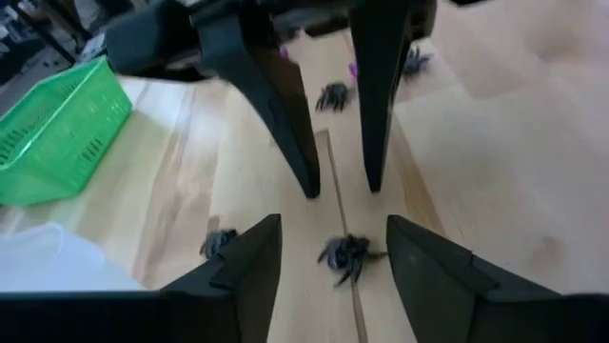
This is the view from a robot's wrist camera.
Question: Roughly how far is the green bin at pixel <60, 127> from the tiny black plastic spider trinket at pixel <335, 91> in the actual scene?
A: 11.6 cm B: 33.8 cm C: 16.6 cm D: 23.7 cm
Answer: D: 23.7 cm

Question: Wider than 1 cm? I mean the tiny black plastic spider trinket at pixel <335, 91>.
A: No B: Yes
Answer: B: Yes

Question: Work out whether the green bin or the tiny black plastic spider trinket at pixel <335, 91> is the more distant one.
A: the tiny black plastic spider trinket B: the green bin
Answer: B: the green bin

